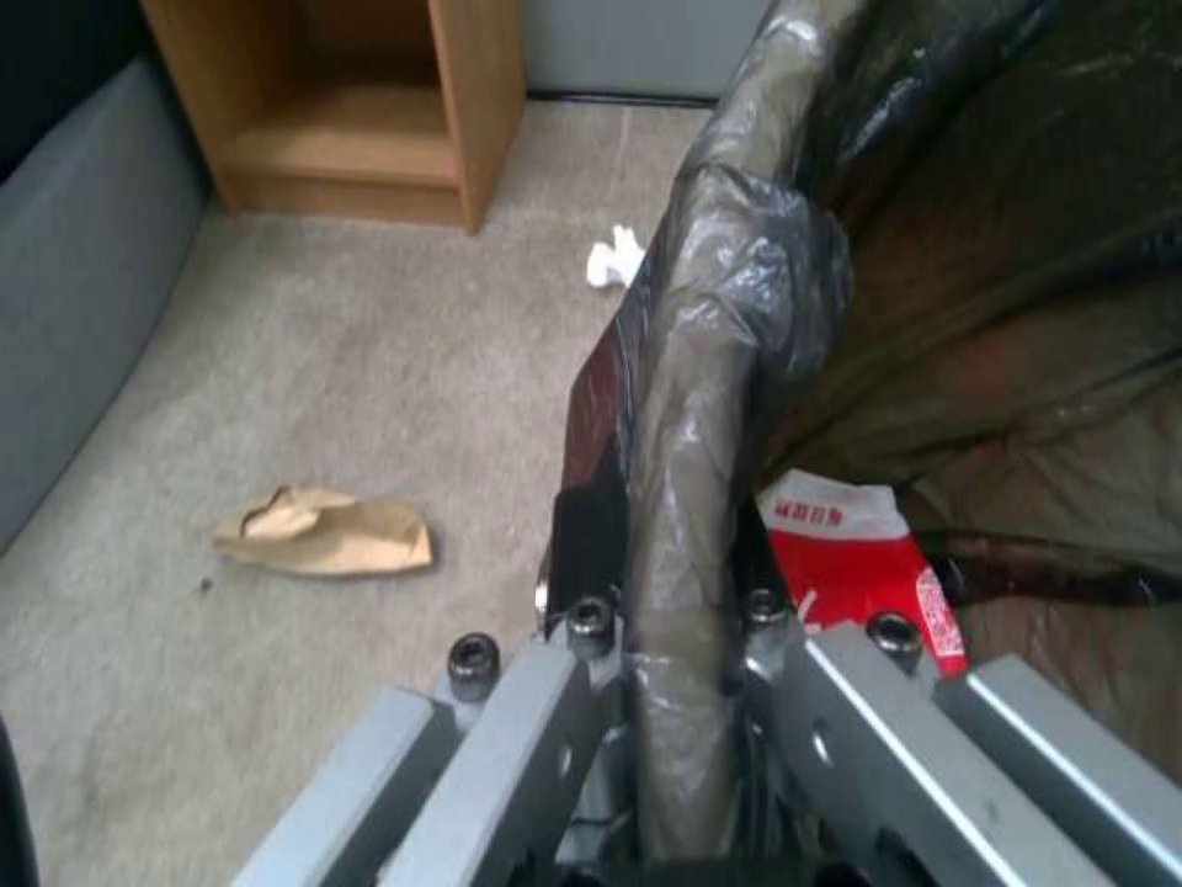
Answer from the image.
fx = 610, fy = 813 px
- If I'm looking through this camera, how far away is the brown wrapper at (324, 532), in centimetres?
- I'd estimate 59.9 centimetres.
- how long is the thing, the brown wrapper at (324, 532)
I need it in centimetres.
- It's 22.2 centimetres long.
